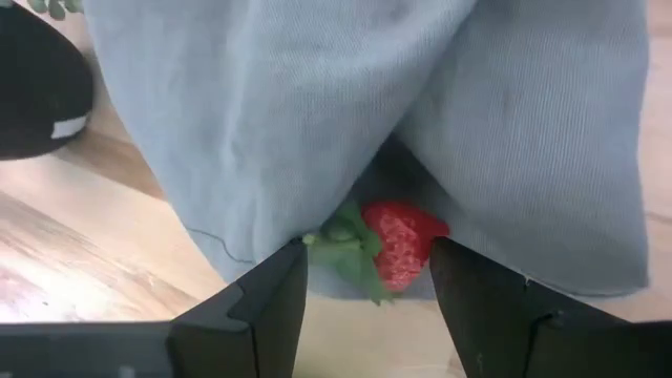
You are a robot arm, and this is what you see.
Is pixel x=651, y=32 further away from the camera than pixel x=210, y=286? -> No
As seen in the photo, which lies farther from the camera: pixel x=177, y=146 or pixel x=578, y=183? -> Pixel x=177, y=146
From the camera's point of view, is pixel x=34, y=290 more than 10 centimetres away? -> Yes
